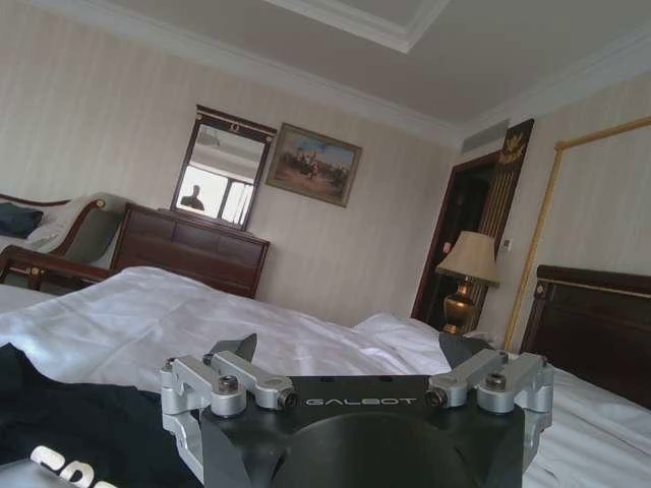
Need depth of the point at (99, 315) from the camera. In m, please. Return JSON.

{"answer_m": 0.990}

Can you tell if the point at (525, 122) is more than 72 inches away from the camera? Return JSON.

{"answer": true}

